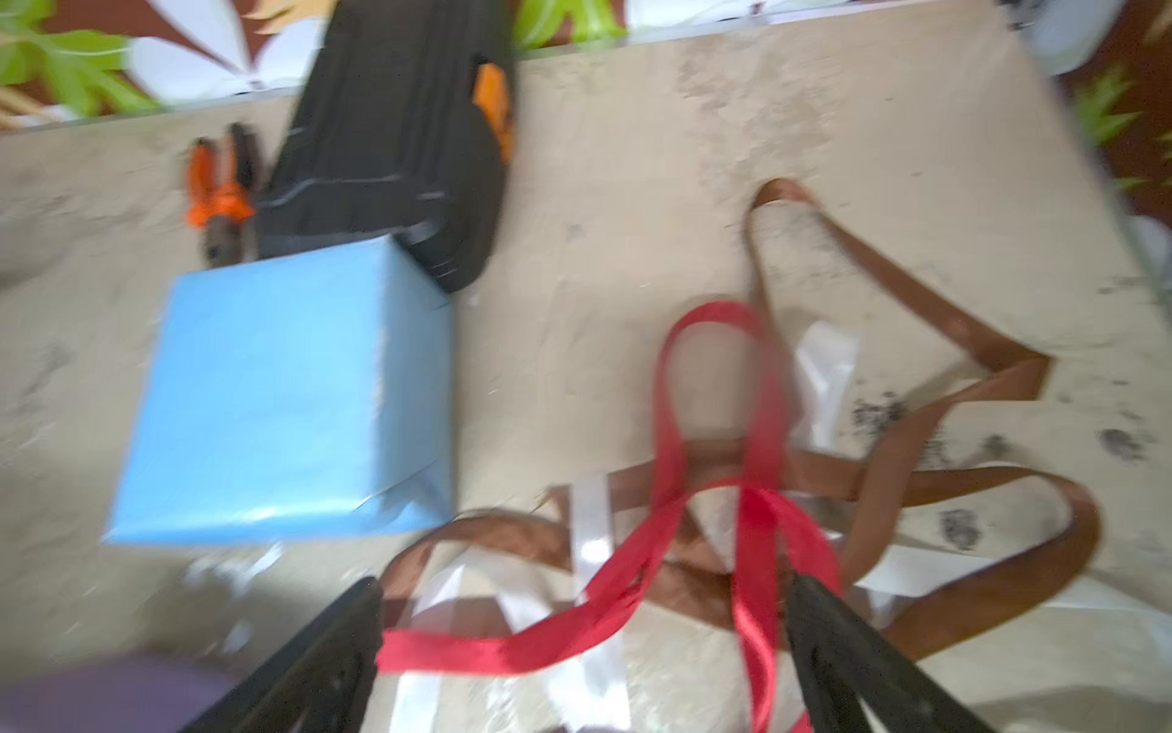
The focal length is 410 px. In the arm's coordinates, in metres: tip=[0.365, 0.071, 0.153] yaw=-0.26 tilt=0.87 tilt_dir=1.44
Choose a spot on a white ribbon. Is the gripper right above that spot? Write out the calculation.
White ribbon: at (593, 527)
Spot straight below the gripper: (620, 572)
Error right in the picture ≈ -0.017 m
Error up in the picture ≈ 0.020 m
Picture right, in the arm's axes = (cos(yaw), sin(yaw)) = (cos(-0.26), sin(-0.26)) = (0.966, -0.257)
Picture up, in the arm's axes = (-sin(yaw), cos(yaw)) = (0.257, 0.966)
Move = error right · picture right + error up · picture up = -0.017 · (0.966, -0.257) + 0.020 · (0.257, 0.966) = (-0.011, 0.024) m
Goal = tip + move = (0.365, 0.071) + (-0.011, 0.024) = (0.354, 0.095) m
Length of the move = √((-0.011)² + 0.024²) = 0.026 m
Lined up (within 0.02 m)? 0.026 ≥ 0.02, so no
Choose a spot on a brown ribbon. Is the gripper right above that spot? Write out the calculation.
Brown ribbon: at (951, 478)
Spot straight below the gripper: (620, 572)
Error right in the picture ≈ 0.172 m
Error up in the picture ≈ 0.044 m
Picture right, in the arm's axes = (cos(yaw), sin(yaw)) = (cos(-0.26), sin(-0.26)) = (0.966, -0.257)
Picture up, in the arm's axes = (-sin(yaw), cos(yaw)) = (0.257, 0.966)
Move = error right · picture right + error up · picture up = 0.172 · (0.966, -0.257) + 0.044 · (0.257, 0.966) = (0.177, -0.002) m
Goal = tip + move = (0.365, 0.071) + (0.177, -0.002) = (0.542, 0.069) m
Length of the move = √(0.177² + (-0.002)²) = 0.177 m
Lined up (within 0.02 m)? 0.177 ≥ 0.02, so no
